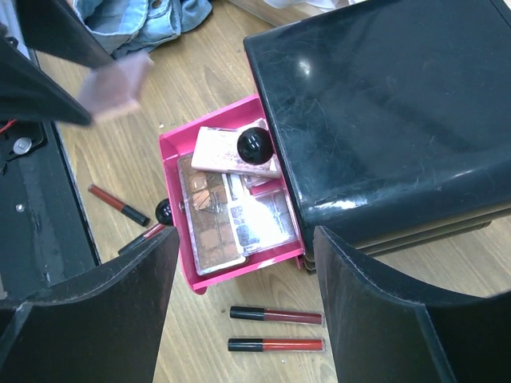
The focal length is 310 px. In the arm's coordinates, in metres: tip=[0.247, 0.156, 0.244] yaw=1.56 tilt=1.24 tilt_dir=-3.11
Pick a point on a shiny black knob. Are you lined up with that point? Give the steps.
Shiny black knob: pixel (254, 141)
Going straight down, the gripper lands at: (278, 281)
Offset right in the picture: about -0.004 m
Offset up in the picture: about 0.090 m
Picture right, in the arm's axes = (cos(yaw), sin(yaw)) = (cos(1.56), sin(1.56)) = (0.011, 1.000)
Picture up, in the arm's axes = (-sin(yaw), cos(yaw)) = (-1.000, 0.011)
Move = offset right * picture right + offset up * picture up = -0.004 * (0.011, 1.000) + 0.090 * (-1.000, 0.011) = (-0.090, -0.003) m
Goal = tip + move = (0.247, 0.156) + (-0.090, -0.003) = (0.157, 0.153) m
Length of the move = sqrt((-0.090)^2 + (-0.003)^2) = 0.090 m
Lined up (within 0.02 m)? 0.090 >= 0.02, so no
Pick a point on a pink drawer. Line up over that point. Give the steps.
Pink drawer: pixel (176, 143)
Going straight down, the gripper lands at: (278, 281)
Offset right in the picture: about -0.105 m
Offset up in the picture: about 0.147 m
Picture right, in the arm's axes = (cos(yaw), sin(yaw)) = (cos(1.56), sin(1.56)) = (0.011, 1.000)
Picture up, in the arm's axes = (-sin(yaw), cos(yaw)) = (-1.000, 0.011)
Move = offset right * picture right + offset up * picture up = -0.105 * (0.011, 1.000) + 0.147 * (-1.000, 0.011) = (-0.148, -0.103) m
Goal = tip + move = (0.247, 0.156) + (-0.148, -0.103) = (0.099, 0.053) m
Length of the move = sqrt((-0.148)^2 + (-0.103)^2) = 0.180 m
Lined up before the move (within 0.02 m)? 0.180 >= 0.02, so no
